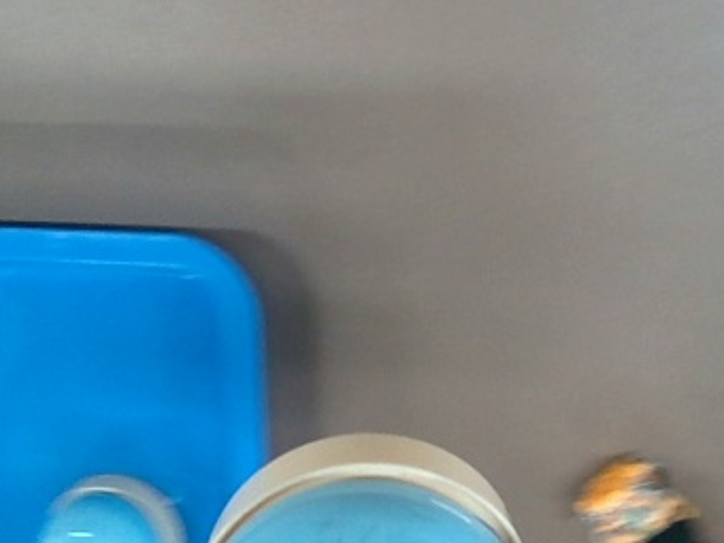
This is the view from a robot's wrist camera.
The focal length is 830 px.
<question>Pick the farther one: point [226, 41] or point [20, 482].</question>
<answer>point [20, 482]</answer>
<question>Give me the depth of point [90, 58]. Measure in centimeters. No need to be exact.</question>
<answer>37</answer>
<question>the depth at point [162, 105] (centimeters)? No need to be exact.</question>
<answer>36</answer>
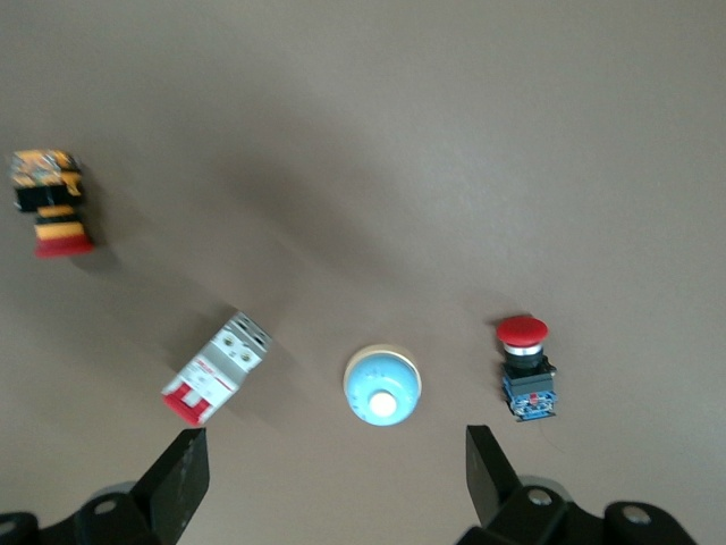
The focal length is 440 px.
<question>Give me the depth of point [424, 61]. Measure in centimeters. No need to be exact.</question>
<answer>31</answer>
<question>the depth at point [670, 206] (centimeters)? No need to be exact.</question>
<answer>33</answer>
